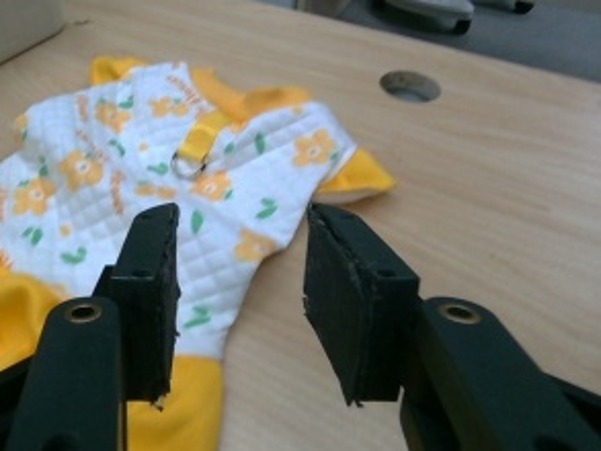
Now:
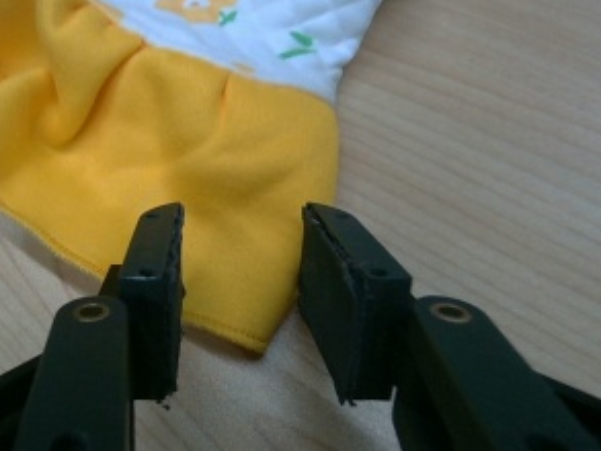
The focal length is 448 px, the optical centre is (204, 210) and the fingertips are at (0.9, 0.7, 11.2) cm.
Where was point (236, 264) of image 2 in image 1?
out of view
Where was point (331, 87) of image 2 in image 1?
[219, 347]
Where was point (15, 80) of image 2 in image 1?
[8, 354]
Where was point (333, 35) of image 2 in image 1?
[220, 308]
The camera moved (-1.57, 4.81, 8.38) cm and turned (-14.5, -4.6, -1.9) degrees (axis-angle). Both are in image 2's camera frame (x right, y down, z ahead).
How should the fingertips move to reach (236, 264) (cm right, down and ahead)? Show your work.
Match in image 1: out of view, so can't triangulate
Depth by eye ≈ 9.5 cm
Right of the camera = (x - centre x) · depth / focal length = (236 - 204) · 9.5 / 448 = 0.7 cm
Down from the camera = (y - centre y) · depth / focal length = (264 - 210) · 9.5 / 448 = 1.1 cm
Offset = (right, down, depth) - fingertips = (0.7, 1.1, 9.5) - (0.9, 0.7, 11.2) = (-0.2, 0.4, -1.7) cm
If I closed now, would that point be between the fingertips? yes
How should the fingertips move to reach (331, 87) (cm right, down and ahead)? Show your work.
Match in image 1: (219, 347)
Lens distortion: small
Corrected for the turn = (219, 347) rotated by (14.5, 4.6, 1.9) degrees = (251, 231)
Parallax in y = 231 - 87 = 144 px
Pixels from centre = 231 - 210 = 21 px
Depth = (focal length · move down - pixels from centre · move ahead) / parallax = (448 · 4.81 - 21 · 8.38) / 144 = (2154.88 - 175.98) / 144 = 1978.9 / 144 = 13.7 cm
Right of the camera = (x - centre x) · depth / focal length = (331 - 204) · 13.7 / 448 = 3.9 cm
Down from the camera = (y - centre y) · depth / focal length = (87 - 210) · 13.7 / 448 = -3.8 cm
Offset = (right, down, depth) - fingertips = (3.9, -3.8, 13.7) - (0.9, 0.7, 11.2) = (3.0, -4.5, 2.5) cm
If I closed now, would that point be between the fingertips? no
